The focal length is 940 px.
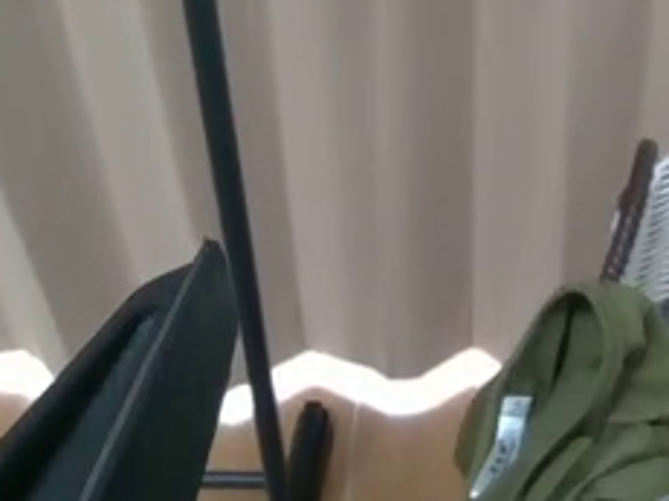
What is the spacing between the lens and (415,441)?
1064 millimetres

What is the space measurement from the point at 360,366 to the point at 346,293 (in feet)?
0.337

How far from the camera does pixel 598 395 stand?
1.318 ft

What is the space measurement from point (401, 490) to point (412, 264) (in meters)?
0.247

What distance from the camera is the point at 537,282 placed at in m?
1.033

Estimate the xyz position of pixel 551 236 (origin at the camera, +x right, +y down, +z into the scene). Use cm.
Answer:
(23.6, -1.6, 99.4)

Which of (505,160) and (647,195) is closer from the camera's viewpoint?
(647,195)

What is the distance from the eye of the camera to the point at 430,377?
1.120 m

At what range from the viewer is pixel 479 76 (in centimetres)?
89.9

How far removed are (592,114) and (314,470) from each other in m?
0.478

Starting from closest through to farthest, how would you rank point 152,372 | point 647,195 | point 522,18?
point 152,372, point 647,195, point 522,18

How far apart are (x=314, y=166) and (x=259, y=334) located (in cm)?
24.3

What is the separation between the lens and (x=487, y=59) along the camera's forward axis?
88.9cm

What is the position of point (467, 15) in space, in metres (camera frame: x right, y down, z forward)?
(0.124, -0.214, 0.868)

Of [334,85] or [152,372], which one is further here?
[334,85]

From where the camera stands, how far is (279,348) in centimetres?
111.3

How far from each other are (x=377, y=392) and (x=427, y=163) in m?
0.304

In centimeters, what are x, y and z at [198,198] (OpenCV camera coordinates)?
(-13.2, -5.1, 99.9)

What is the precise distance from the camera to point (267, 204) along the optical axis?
100.8cm

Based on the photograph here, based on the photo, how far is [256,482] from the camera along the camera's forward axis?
1.016 m

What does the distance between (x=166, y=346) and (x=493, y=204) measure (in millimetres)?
833

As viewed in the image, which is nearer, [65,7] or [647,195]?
[647,195]

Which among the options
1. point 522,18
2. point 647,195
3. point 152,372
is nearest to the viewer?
point 152,372
